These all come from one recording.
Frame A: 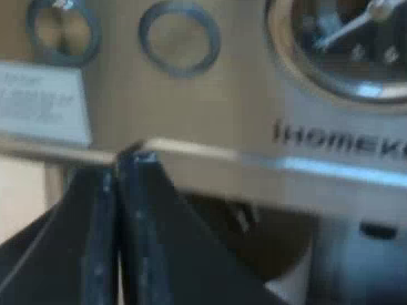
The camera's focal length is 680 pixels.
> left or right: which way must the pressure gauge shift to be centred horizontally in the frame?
left
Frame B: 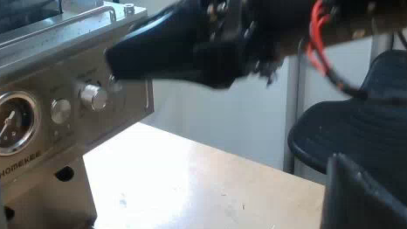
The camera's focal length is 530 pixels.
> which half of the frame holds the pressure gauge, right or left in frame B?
left
